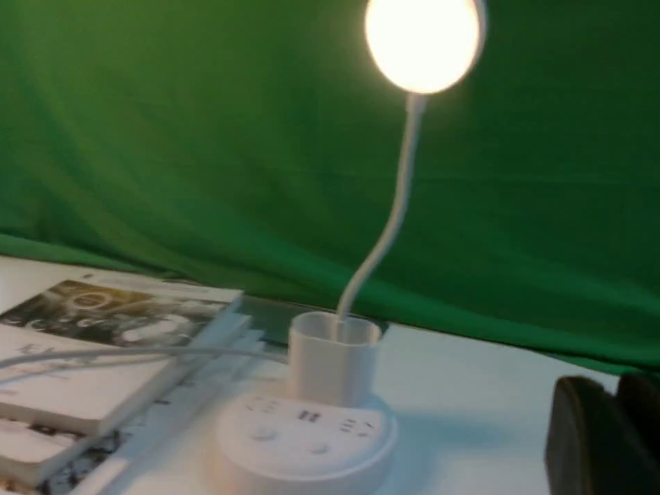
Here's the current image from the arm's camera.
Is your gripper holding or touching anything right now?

No, the gripper doesn't appear to be holding or touching anything.

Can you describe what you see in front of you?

A white lamp with a bendy neck and a round, glowing head stands on a white surface. To its left is a stack of books or magazines with a pale cable running over it. A green cloth hangs across the background, and something dark shows at the lower right edge.

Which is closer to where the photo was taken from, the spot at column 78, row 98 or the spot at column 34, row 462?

spot at column 34, row 462

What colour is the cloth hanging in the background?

Green

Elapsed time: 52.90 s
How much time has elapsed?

52.90 s

